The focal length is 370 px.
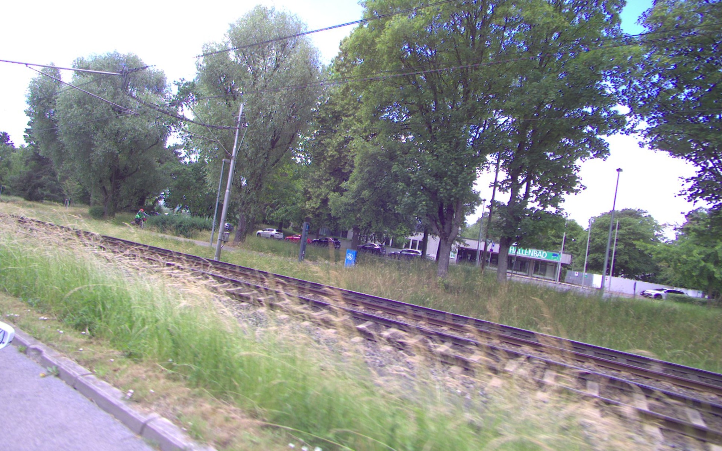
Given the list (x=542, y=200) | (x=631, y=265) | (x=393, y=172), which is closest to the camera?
(x=542, y=200)

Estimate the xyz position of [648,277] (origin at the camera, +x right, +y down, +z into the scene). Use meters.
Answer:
(49.28, 6.94, 63.99)

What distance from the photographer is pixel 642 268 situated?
5946cm

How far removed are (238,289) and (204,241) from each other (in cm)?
2206

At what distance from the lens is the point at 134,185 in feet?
134

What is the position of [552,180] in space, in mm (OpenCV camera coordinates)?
(7916, -2219, 15433)

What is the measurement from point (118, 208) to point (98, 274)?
5481 centimetres

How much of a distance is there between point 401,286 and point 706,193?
12486 millimetres

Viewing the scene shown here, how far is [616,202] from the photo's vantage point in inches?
654

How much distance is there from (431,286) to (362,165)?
787 centimetres

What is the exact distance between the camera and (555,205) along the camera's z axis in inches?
631

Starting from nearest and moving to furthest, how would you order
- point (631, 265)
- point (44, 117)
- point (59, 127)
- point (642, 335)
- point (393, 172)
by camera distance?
point (642, 335), point (393, 172), point (59, 127), point (44, 117), point (631, 265)

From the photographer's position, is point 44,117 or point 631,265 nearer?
point 44,117

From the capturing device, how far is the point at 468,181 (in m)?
15.6

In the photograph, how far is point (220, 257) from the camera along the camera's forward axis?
814 inches

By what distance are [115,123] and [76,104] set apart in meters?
3.32

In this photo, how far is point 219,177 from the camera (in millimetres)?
29018

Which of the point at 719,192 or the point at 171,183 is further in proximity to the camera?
the point at 171,183

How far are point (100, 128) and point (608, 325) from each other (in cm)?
4225

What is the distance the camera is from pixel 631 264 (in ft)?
188

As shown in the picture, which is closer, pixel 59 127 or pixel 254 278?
pixel 254 278

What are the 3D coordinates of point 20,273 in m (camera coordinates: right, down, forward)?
(-4.92, 0.53, 5.34)

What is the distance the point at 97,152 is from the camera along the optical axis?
3519 cm
